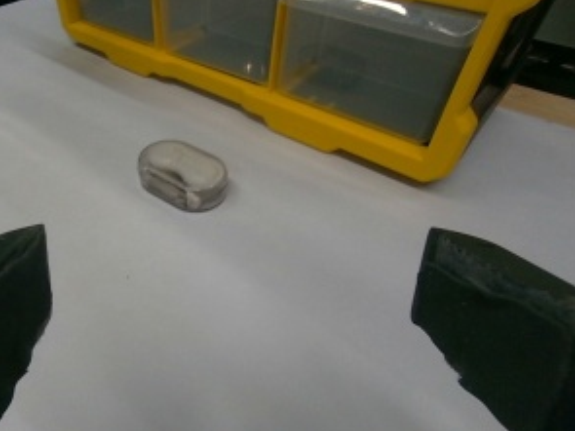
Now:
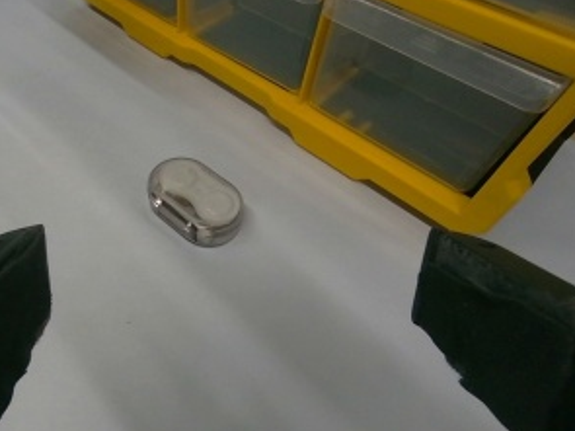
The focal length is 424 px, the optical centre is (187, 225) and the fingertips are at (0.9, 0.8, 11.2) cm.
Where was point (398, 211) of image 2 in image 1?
[371, 174]
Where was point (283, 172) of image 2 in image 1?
[262, 152]
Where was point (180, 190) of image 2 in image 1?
[168, 164]
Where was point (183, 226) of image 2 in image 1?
[173, 193]
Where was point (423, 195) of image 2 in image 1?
[389, 151]
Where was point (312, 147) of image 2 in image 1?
[286, 129]
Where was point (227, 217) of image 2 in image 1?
[213, 181]
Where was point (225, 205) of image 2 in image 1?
[210, 172]
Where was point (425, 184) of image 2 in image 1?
[389, 141]
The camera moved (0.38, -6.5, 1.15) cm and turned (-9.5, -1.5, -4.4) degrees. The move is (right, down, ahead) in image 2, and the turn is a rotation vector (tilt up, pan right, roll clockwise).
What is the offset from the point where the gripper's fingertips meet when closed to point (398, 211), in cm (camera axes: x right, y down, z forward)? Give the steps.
Same point in image 1: (371, 174)
Lens distortion: small
Without the rotation = (371, 174) rotated by (9.5, 1.5, 4.4) degrees = (397, 115)
Shift in y = 115 - 211 = -96 px
Pixels from centre = 115 - 225 = -110 px
Depth = (focal length * move down - pixels from centre * move ahead) / shift = (424 * (-6.5) - (-110) * 1.15) / (-96) = (-2756 - (-126.5)) / (-96) = -2629.5 / (-96) = 27.4 cm
Right of the camera = (x - centre x) * depth / focal length = (398 - 187) * 27.4 / 424 = 13.6 cm
Down from the camera = (y - centre y) * depth / focal length = (211 - 225) * 27.4 / 424 = -0.9 cm
Offset = (right, down, depth) - fingertips = (13.6, -0.9, 27.4) - (0.9, 0.8, 11.2) = (12.7, -1.7, 16.2) cm
Would closing now pinch that exact spot? no
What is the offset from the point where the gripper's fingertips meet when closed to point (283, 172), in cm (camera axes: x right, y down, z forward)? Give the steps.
Same point in image 1: (262, 152)
Lens distortion: small
Without the rotation = (262, 152) rotated by (9.5, 1.5, 4.4) degrees = (285, 83)
Shift in y = 83 - 172 = -89 px
Pixels from centre = 83 - 225 = -142 px
Depth = (focal length * move down - pixels from centre * move ahead) / shift = (424 * (-6.5) - (-142) * 1.15) / (-89) = (-2756 - (-163.3)) / (-89) = -2592.7 / (-89) = 29.1 cm
Right of the camera = (x - centre x) * depth / focal length = (283 - 187) * 29.1 / 424 = 6.6 cm
Down from the camera = (y - centre y) * depth / focal length = (172 - 225) * 29.1 / 424 = -3.6 cm
Offset = (right, down, depth) - fingertips = (6.6, -3.6, 29.1) - (0.9, 0.8, 11.2) = (5.7, -4.4, 17.9) cm
Would closing now pinch that exact spot? no
